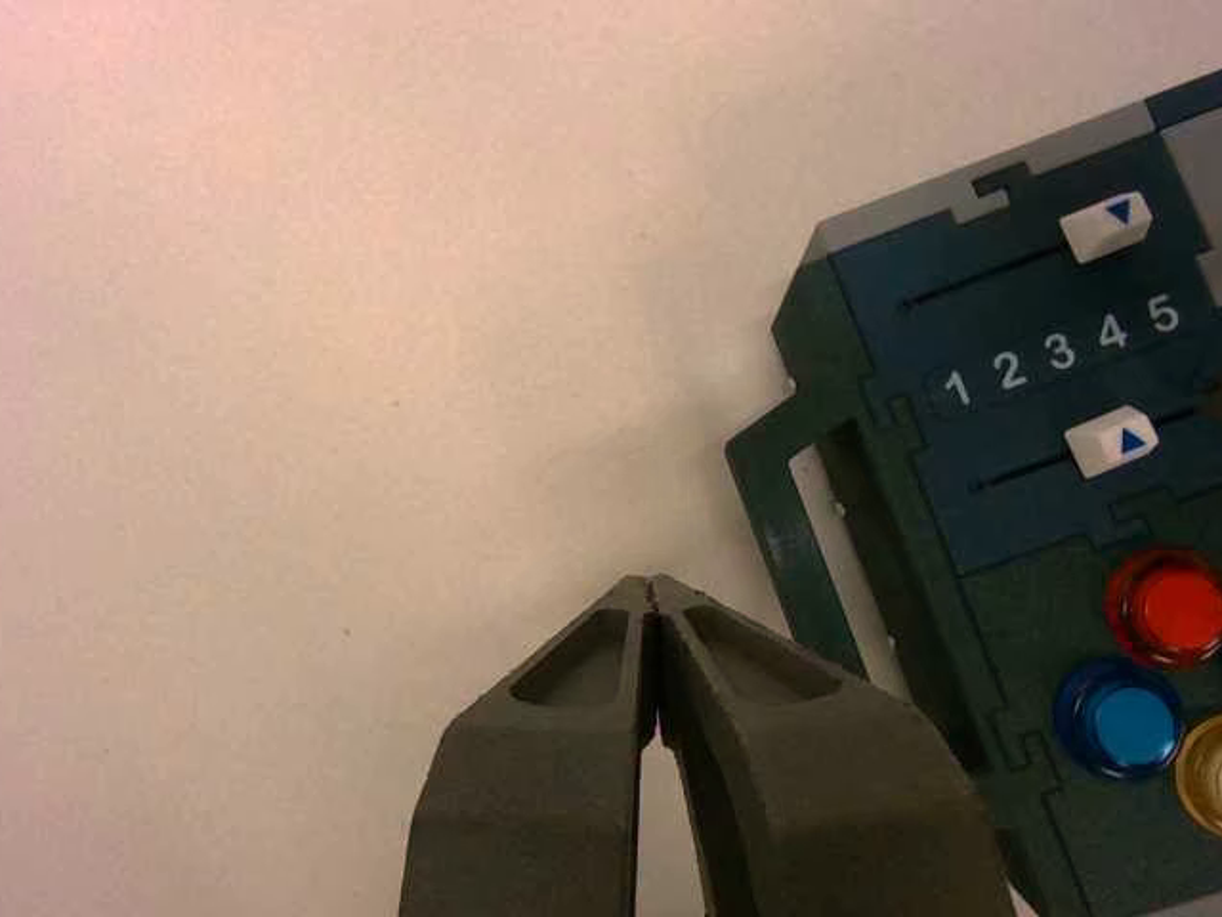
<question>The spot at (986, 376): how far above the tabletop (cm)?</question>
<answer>about 8.6 centimetres</answer>
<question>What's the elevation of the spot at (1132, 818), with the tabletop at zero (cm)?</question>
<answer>about 8.5 centimetres</answer>
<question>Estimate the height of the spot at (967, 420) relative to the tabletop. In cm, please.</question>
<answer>about 8.6 centimetres</answer>
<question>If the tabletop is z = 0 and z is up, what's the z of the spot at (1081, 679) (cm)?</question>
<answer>about 8.7 centimetres</answer>
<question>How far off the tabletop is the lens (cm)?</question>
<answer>about 32.5 centimetres</answer>
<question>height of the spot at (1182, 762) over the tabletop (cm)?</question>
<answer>about 8.7 centimetres</answer>
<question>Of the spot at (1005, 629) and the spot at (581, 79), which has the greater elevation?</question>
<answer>the spot at (1005, 629)</answer>
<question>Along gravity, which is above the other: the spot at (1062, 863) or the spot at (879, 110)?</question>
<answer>the spot at (1062, 863)</answer>
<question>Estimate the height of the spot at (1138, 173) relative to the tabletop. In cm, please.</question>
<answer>about 8.5 centimetres</answer>
